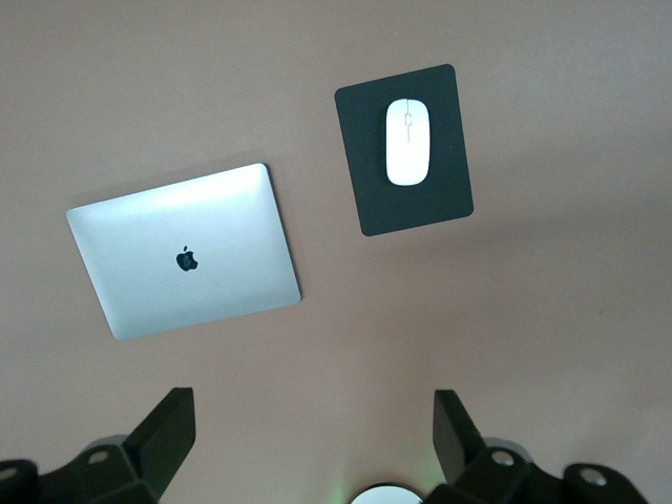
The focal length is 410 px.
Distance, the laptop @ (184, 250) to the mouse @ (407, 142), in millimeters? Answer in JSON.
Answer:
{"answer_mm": 355}
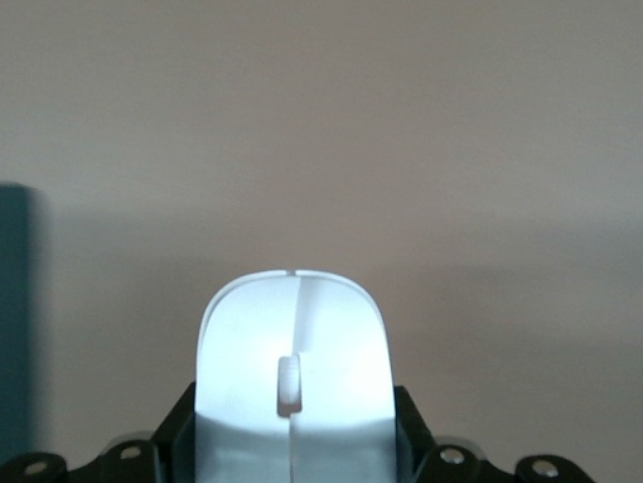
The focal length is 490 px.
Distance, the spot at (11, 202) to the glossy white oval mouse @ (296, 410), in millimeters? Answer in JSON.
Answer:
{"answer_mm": 236}
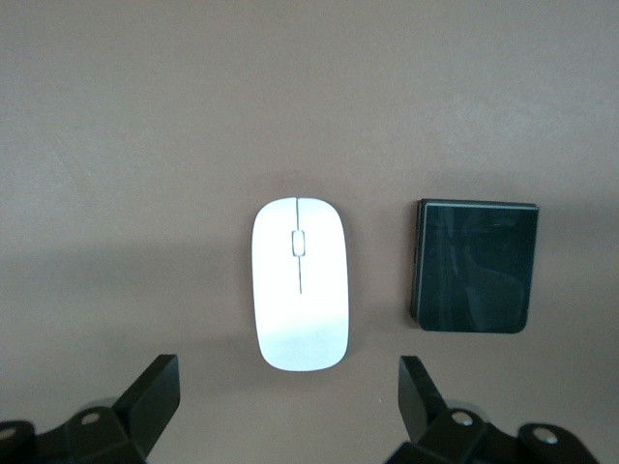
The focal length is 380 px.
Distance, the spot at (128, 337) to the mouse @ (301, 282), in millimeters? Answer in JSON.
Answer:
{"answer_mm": 127}
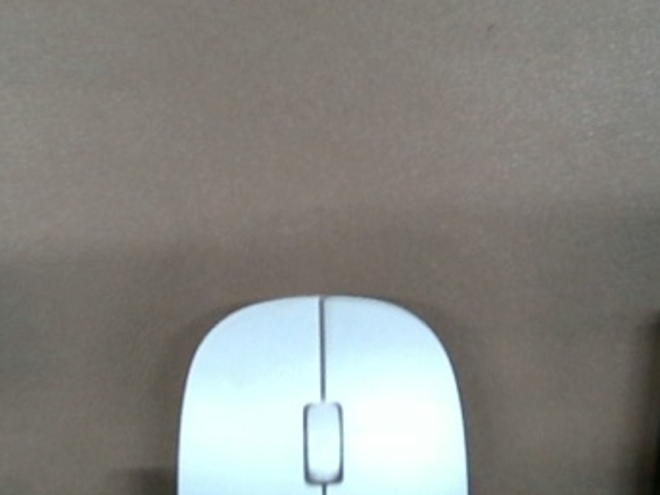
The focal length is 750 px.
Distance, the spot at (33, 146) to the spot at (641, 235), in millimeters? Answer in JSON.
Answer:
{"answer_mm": 129}
